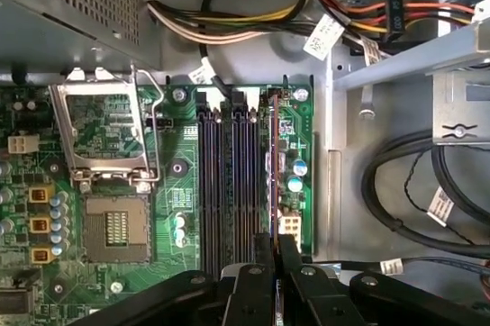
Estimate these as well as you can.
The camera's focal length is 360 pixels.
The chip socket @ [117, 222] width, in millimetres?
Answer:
40 millimetres
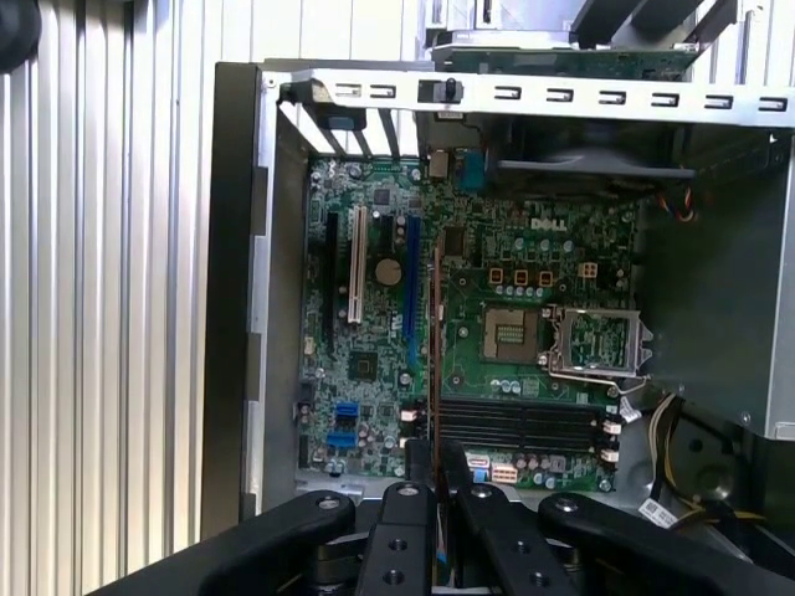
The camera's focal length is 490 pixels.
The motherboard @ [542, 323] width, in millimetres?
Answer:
246 millimetres
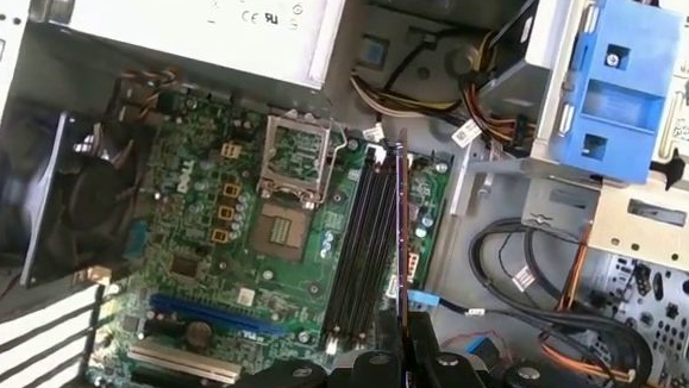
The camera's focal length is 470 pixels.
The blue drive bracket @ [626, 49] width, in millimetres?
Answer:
44 millimetres
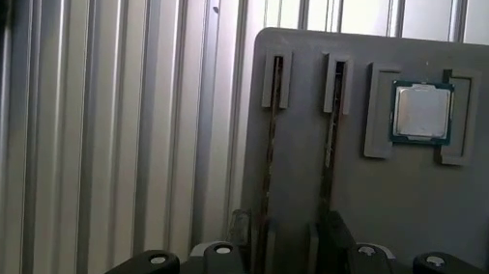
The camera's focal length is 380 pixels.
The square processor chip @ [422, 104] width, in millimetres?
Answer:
35 millimetres
